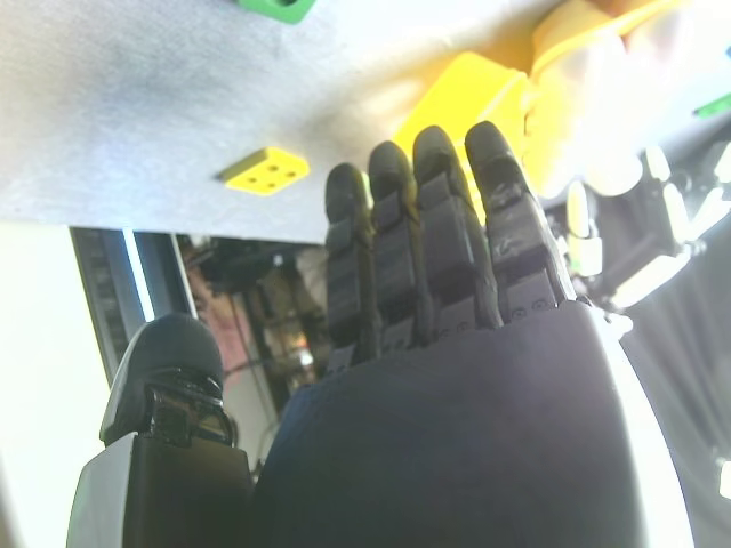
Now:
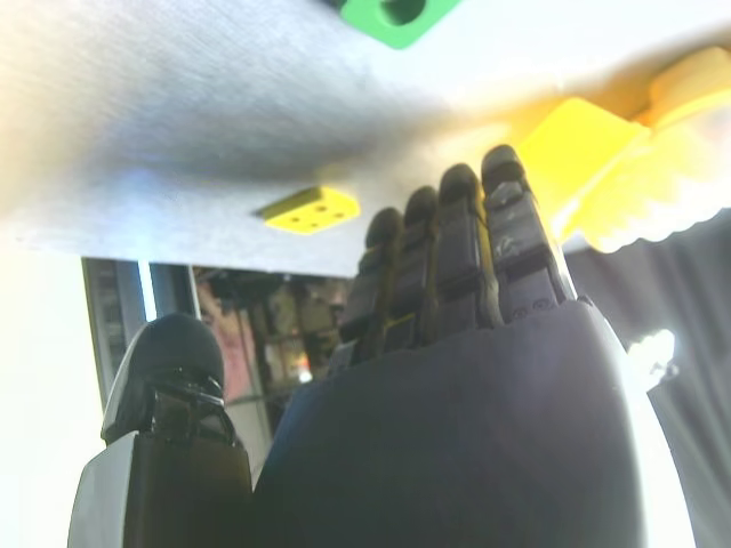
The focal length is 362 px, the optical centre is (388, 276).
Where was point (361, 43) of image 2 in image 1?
[266, 21]
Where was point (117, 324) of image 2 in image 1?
[111, 300]
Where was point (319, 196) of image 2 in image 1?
[268, 156]
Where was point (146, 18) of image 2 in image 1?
[98, 16]
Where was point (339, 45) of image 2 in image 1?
[249, 24]
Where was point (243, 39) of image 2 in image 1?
[173, 25]
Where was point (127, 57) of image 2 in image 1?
[87, 46]
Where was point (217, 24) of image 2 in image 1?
[151, 16]
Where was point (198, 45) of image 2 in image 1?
[139, 32]
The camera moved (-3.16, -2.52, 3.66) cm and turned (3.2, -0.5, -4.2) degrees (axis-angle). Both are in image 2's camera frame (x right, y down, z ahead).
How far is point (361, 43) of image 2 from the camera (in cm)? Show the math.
In image 1: (266, 21)
Lens distortion: too large to triangulate
Estimated depth ≈ 10.8 cm
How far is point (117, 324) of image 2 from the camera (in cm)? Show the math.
In image 1: (111, 300)
Lens distortion: too large to triangulate
Estimated depth ≈ 38.8 cm
